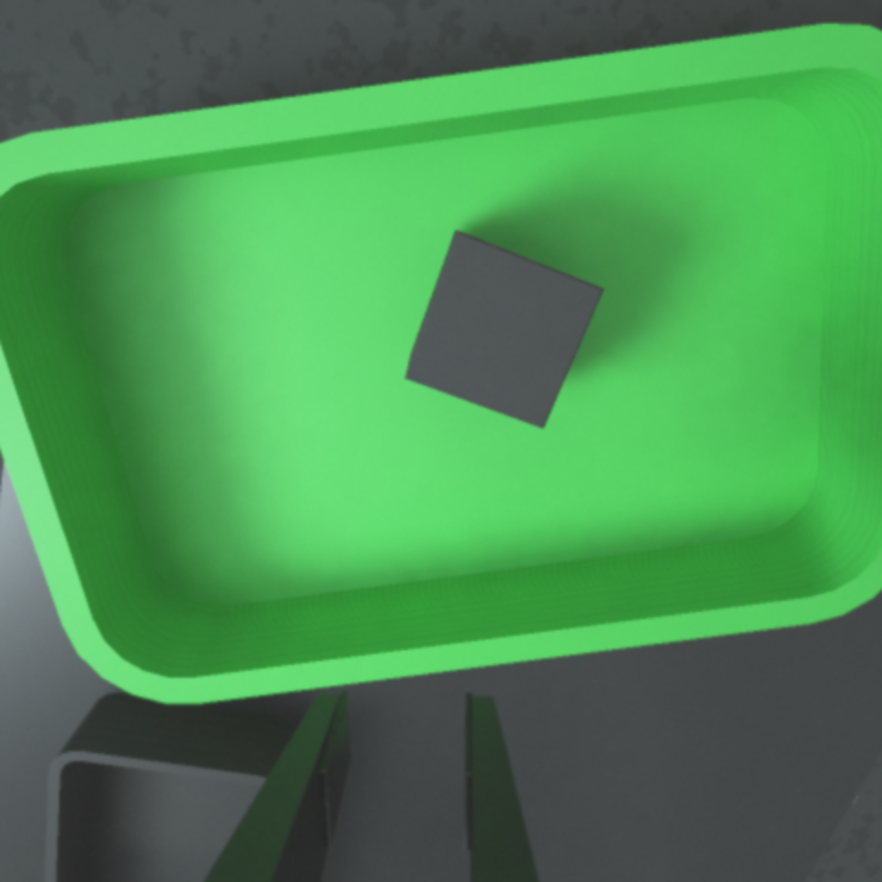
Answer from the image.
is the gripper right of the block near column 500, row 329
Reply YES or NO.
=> NO
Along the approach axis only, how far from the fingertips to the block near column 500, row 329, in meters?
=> 0.055 m forward.
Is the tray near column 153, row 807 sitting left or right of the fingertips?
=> Left for the tray near column 153, row 807.
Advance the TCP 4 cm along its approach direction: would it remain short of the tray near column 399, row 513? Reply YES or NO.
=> YES
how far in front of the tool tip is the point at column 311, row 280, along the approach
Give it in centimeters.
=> 8.9 cm in the pointing direction.
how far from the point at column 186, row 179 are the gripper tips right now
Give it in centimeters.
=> 14.4 cm in a straight line.
